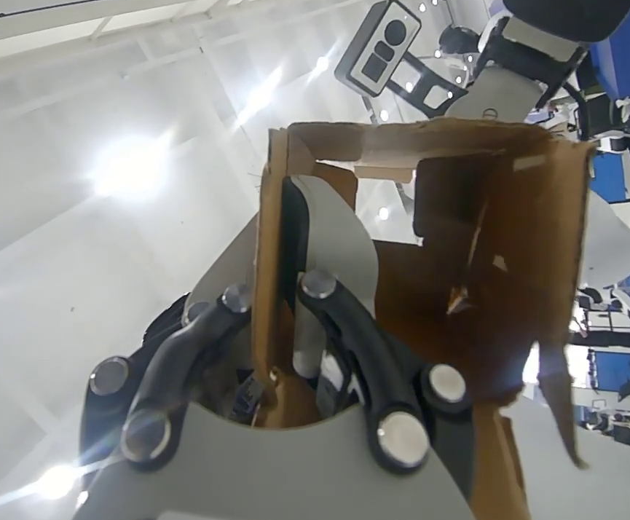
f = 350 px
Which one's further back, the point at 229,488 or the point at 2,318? the point at 2,318
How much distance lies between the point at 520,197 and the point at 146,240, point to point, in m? approximately 4.128 meters
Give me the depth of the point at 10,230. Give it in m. approximately 3.001 meters
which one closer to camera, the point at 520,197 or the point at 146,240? the point at 520,197
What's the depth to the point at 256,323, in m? approximately 0.089 meters
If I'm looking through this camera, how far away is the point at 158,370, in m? approximately 0.074 meters
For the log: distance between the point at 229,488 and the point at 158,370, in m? approximately 0.027 meters
